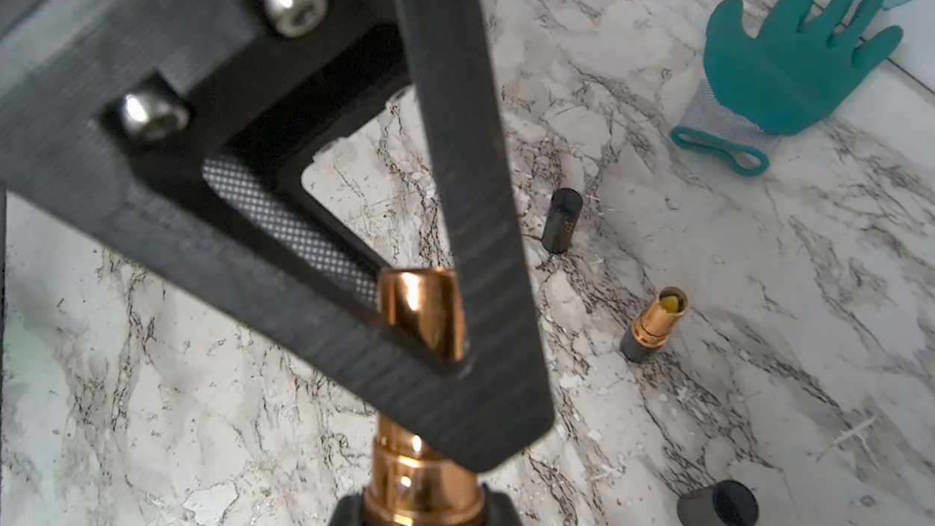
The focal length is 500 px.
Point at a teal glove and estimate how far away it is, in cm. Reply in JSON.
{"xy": [784, 76], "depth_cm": 39.4}
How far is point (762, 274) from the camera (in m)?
0.330
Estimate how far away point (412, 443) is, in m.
0.076
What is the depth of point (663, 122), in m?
0.399
